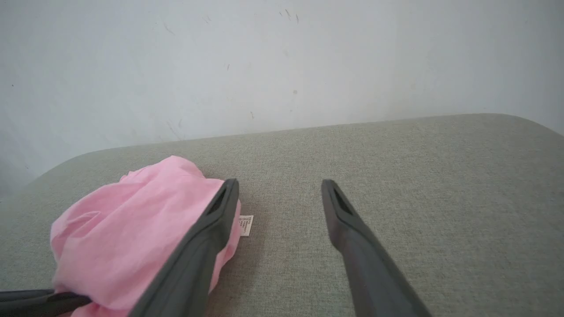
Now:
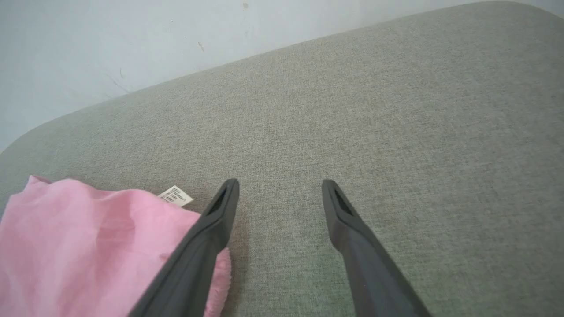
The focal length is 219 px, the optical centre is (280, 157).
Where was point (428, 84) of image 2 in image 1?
[447, 171]
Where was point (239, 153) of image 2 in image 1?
[287, 201]
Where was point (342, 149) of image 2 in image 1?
[376, 210]
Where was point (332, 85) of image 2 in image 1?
[366, 160]
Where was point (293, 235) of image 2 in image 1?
[334, 274]
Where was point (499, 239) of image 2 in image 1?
[512, 299]
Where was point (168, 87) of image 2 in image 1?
[224, 141]
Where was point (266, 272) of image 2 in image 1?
[309, 302]
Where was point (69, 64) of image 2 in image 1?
[140, 108]
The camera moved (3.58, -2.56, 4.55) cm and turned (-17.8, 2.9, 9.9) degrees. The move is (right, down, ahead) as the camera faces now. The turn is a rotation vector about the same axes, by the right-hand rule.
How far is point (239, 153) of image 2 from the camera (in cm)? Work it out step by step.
Match in image 1: (287, 201)
Lens distortion: small
With the camera's turn undone = (287, 201) rotated by (17.8, -2.9, -9.9) degrees = (277, 132)
Parallax in x = 277 - 239 = 38 px
Pixels from centre = 277 - 280 = -3 px
Depth = (focal length × move right - pixels from centre × move ahead) / parallax = (219 × 3.58 - (-3) × 4.55) / 38 = (784.02 - (-13.65)) / 38 = 797.67 / 38 = 21.0 cm
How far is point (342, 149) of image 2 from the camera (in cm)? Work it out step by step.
Match in image 1: (376, 210)
Lens distortion: small
With the camera's turn undone = (376, 210) rotated by (17.8, -2.9, -9.9) degrees = (363, 125)
Parallax in y = 125 - 149 = -24 px
Pixels from centre = 125 - 157 = -32 px
Depth = (focal length × move down - pixels from centre × move ahead) / parallax = (219 × (-2.56) - (-32) × 4.55) / (-24) = (-560.64 - (-145.6)) / (-24) = -415.04 / (-24) = 17.3 cm
